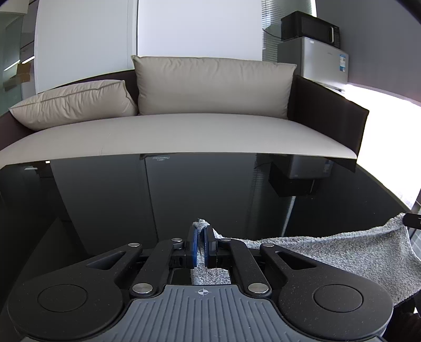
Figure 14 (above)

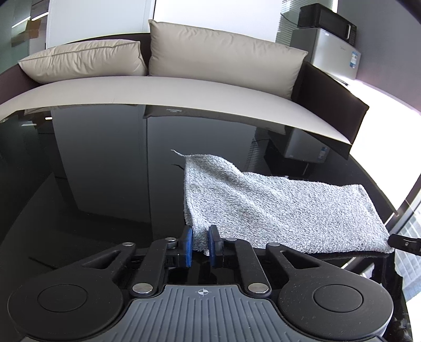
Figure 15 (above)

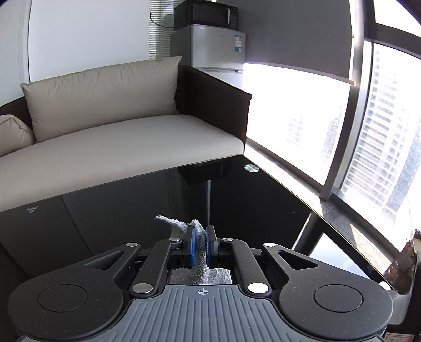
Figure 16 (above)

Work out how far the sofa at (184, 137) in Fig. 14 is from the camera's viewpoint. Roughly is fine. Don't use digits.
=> sixty-five centimetres
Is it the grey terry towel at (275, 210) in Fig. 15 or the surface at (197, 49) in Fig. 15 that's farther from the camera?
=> the surface at (197, 49) in Fig. 15
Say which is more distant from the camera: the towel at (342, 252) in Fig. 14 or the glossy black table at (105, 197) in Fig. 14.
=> the glossy black table
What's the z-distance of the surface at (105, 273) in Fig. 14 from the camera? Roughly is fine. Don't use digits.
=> six centimetres
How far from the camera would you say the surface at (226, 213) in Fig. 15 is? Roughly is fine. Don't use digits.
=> nineteen centimetres
